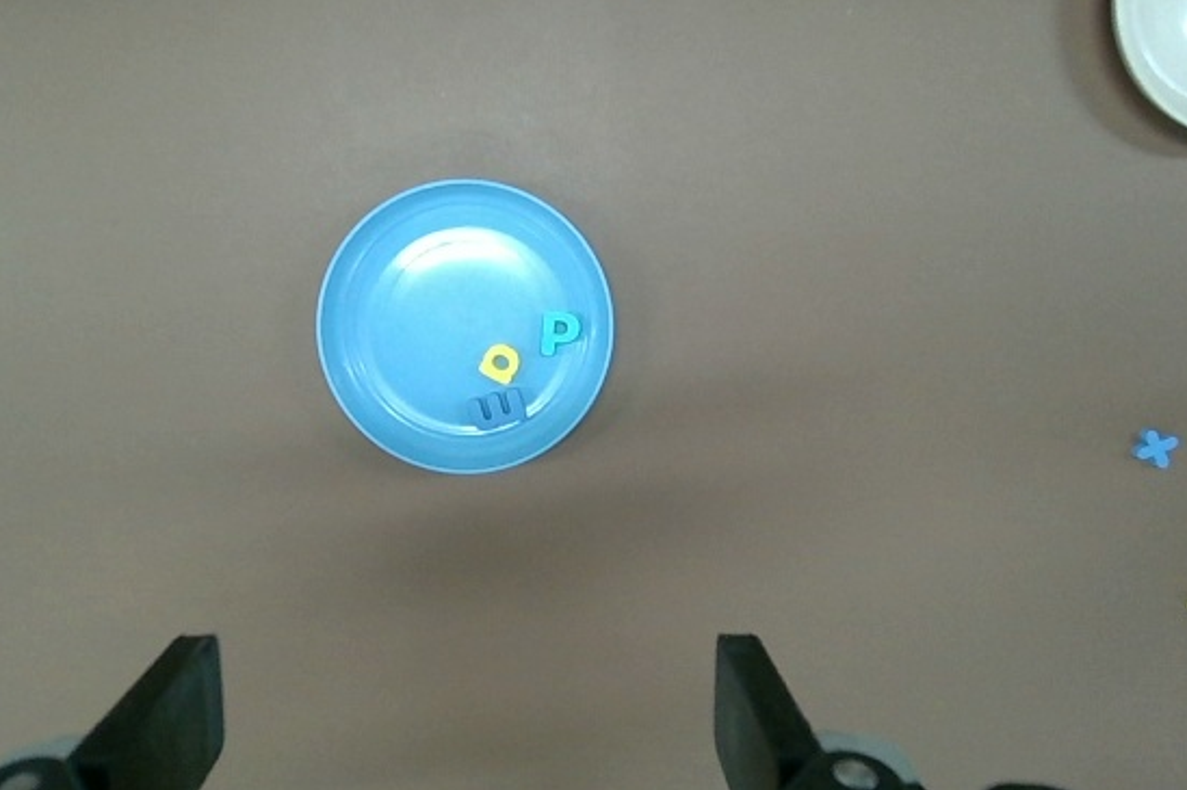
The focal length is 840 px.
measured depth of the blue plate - 575 mm
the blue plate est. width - 198 mm
